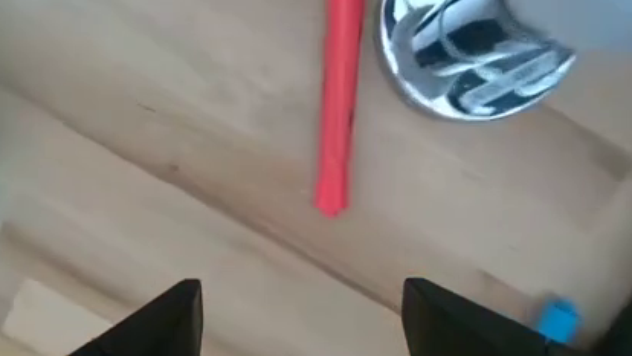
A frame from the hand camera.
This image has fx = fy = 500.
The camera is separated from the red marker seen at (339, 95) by 26.1 cm.
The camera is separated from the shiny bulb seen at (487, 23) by 24.5 cm.
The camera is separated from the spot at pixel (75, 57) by 26.9 cm.
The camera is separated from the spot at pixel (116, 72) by 27.1 cm.
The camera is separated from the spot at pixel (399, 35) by 26.0 cm.
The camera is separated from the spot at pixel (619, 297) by 29.4 cm.
